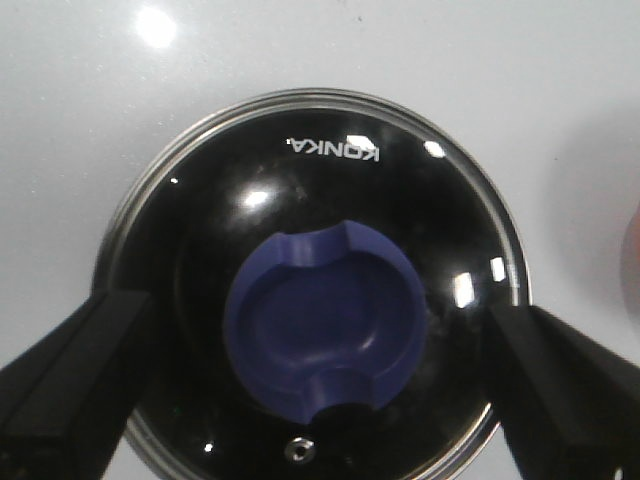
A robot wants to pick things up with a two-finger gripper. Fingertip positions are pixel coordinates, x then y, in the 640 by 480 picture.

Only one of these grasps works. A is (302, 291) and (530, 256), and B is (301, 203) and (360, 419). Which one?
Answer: B

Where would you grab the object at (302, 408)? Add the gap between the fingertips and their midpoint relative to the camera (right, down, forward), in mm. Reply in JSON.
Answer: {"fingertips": [[208, 328], [442, 292]], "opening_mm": 82, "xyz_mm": [2, 32, 171]}

